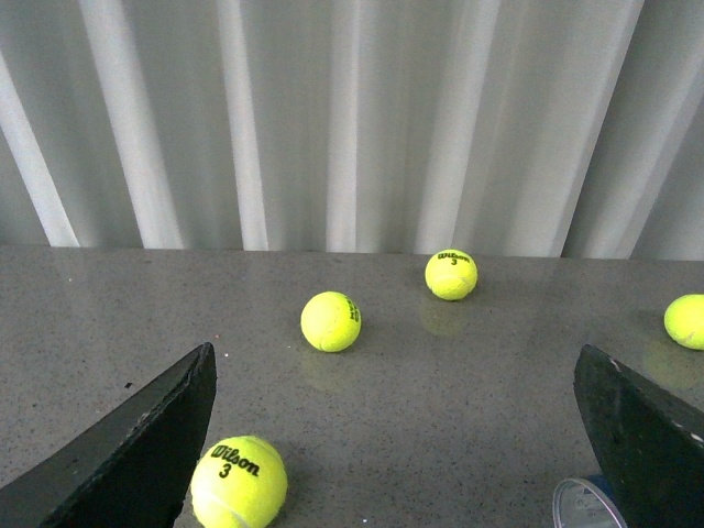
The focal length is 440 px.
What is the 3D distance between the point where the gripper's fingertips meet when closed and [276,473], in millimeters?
258

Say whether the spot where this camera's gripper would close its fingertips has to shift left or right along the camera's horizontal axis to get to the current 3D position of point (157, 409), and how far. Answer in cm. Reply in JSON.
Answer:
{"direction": "left", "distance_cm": 4.2}

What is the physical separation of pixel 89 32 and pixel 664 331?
32.02 inches

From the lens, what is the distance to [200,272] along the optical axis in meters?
0.634

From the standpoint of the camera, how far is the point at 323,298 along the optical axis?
1.594ft

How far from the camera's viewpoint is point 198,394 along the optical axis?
9.0 centimetres

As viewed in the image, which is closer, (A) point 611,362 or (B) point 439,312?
(A) point 611,362

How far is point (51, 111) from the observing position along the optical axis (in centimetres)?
57.8

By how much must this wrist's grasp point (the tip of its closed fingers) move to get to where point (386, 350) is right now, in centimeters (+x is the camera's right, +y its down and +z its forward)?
(3.2, 7.1, 40.8)

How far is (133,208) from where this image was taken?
669 millimetres

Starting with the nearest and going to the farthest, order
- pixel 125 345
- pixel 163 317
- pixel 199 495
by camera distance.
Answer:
pixel 199 495 < pixel 125 345 < pixel 163 317

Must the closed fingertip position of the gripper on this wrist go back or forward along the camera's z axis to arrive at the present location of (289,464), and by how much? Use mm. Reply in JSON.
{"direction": "forward", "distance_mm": 276}

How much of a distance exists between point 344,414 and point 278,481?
0.393 ft

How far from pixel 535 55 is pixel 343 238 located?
0.365 meters

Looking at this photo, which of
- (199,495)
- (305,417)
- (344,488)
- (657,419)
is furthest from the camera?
(305,417)

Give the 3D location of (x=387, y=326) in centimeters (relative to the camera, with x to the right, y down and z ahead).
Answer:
(4.6, 7.0, 55.1)

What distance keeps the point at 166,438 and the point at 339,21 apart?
56.1 cm

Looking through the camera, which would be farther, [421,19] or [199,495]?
[421,19]

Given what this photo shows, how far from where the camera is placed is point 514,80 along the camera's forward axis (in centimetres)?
58.7

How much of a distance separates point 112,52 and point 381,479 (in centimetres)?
55.9

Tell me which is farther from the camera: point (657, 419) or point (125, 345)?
point (125, 345)

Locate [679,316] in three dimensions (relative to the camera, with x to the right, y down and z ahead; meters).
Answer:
(0.403, 0.057, 0.534)

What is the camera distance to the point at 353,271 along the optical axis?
26.03 inches

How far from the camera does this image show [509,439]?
1.350 feet

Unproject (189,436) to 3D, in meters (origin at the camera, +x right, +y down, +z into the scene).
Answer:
(-0.032, 0.033, 0.086)

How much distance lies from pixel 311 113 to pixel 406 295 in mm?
284

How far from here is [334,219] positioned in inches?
26.88
